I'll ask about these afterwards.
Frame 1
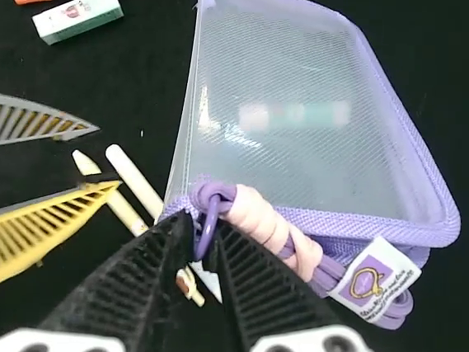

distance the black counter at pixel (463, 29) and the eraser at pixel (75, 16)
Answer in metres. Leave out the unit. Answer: 0.300
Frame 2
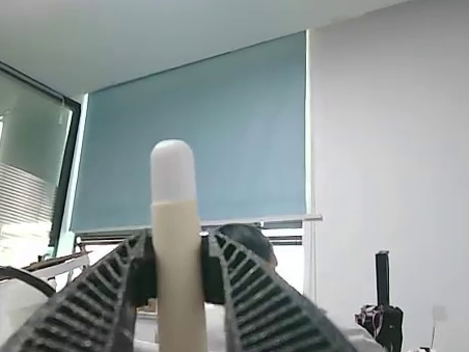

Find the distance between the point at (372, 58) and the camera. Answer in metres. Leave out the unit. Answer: 2.100
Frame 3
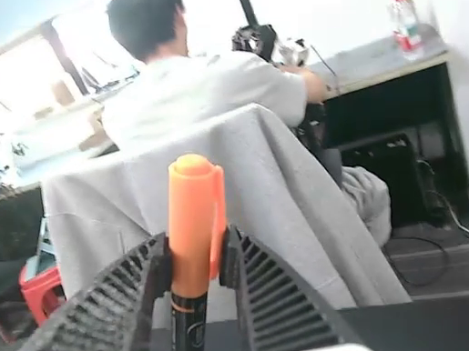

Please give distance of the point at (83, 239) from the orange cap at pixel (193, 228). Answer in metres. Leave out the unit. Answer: 0.671
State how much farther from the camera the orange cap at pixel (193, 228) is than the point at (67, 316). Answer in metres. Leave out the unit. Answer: 0.031
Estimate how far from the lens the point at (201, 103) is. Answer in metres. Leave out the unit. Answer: 0.781
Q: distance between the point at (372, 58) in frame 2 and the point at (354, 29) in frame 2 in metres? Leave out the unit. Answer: 0.187
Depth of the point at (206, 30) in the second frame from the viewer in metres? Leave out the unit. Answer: 2.319
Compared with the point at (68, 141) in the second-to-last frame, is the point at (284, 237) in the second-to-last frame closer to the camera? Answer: Yes
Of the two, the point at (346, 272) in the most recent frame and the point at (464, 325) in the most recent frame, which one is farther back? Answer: point at (346, 272) in the most recent frame
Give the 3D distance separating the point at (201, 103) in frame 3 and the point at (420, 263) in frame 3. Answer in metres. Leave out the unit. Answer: 1.060
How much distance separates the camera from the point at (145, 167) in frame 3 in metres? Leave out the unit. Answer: 0.668
